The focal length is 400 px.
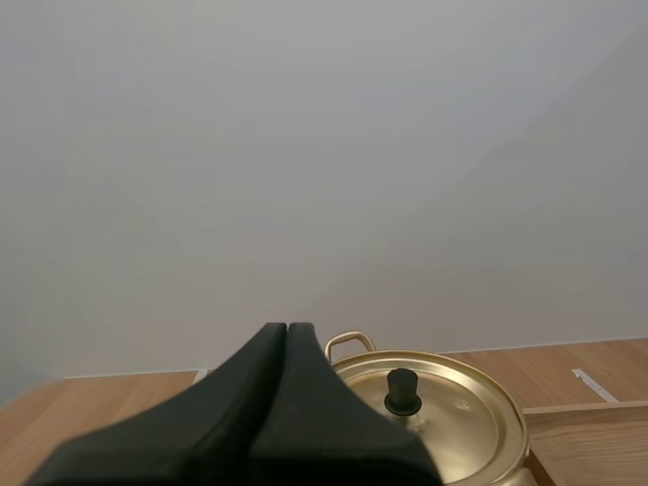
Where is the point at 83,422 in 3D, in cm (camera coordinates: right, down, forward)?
(-26.0, 19.7, 41.4)

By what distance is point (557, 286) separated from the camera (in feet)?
1.63

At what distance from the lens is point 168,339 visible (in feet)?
1.62

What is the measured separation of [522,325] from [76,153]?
0.57m

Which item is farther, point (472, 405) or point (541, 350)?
point (541, 350)

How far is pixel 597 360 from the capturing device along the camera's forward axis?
0.47 metres

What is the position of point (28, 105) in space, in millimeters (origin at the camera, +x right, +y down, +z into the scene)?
(-322, -141, 419)

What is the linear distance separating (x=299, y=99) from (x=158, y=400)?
0.37m

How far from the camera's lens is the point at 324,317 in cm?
49.5

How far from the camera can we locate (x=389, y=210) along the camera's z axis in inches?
18.25

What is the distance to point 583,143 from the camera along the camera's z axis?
1.483ft

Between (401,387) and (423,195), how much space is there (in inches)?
9.49

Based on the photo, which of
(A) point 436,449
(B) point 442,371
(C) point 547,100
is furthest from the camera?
(C) point 547,100

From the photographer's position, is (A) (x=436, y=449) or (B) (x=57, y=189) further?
(B) (x=57, y=189)

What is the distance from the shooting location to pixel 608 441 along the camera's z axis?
0.34 m

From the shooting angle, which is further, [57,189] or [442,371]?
[57,189]

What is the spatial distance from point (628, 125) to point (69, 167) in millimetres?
636

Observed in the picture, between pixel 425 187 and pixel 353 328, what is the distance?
19.6 cm

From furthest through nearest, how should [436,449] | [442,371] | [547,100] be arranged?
1. [547,100]
2. [442,371]
3. [436,449]

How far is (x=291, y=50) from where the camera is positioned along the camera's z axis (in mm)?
416

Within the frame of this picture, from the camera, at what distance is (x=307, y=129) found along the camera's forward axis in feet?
1.43

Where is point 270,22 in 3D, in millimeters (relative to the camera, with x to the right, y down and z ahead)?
(-61, -224, 409)

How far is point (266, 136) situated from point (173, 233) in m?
0.16
